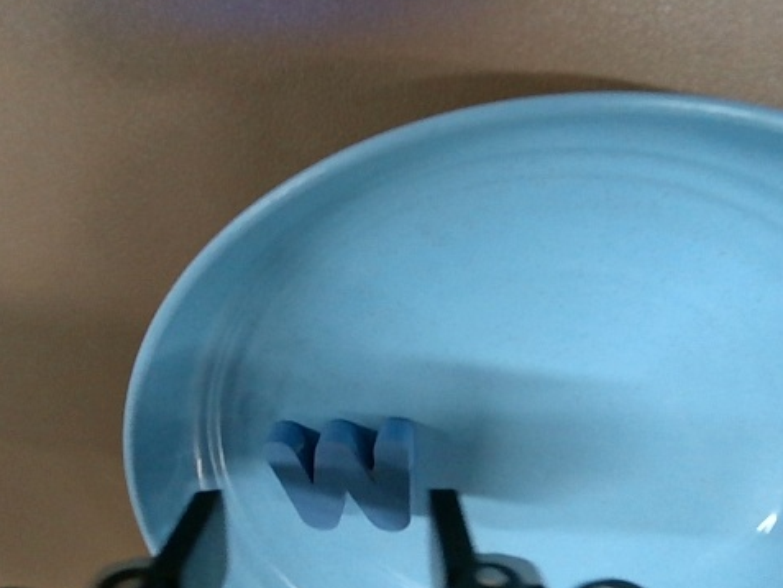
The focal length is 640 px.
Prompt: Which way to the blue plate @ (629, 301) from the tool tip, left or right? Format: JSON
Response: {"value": "right"}

